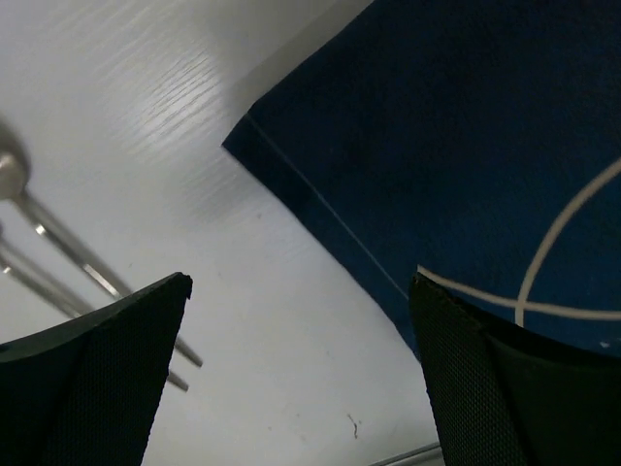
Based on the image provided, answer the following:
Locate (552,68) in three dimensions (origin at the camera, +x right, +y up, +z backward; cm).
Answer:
(10.5, 7.3, -16.3)

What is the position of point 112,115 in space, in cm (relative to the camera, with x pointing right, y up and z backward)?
(-9.8, 6.0, -18.6)

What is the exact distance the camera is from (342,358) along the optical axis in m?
0.29

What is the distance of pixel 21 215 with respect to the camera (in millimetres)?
216

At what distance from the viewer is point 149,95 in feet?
0.59

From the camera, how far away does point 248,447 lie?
35.9 cm

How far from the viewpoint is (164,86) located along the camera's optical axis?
0.587 feet

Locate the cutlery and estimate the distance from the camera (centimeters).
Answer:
(58, 242), 22.7 centimeters

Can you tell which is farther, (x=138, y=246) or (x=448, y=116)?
(x=138, y=246)

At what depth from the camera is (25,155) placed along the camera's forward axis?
196 mm

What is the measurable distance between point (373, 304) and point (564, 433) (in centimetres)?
19.8

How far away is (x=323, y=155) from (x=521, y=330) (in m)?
0.13

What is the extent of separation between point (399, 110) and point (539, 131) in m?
0.07

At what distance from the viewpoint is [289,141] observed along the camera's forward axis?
19.2 centimetres

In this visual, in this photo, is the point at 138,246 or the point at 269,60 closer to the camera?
the point at 269,60

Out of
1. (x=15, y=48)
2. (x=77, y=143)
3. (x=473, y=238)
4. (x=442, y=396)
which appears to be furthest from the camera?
(x=473, y=238)

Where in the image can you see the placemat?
(466, 126)

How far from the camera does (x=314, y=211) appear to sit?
8.46 inches
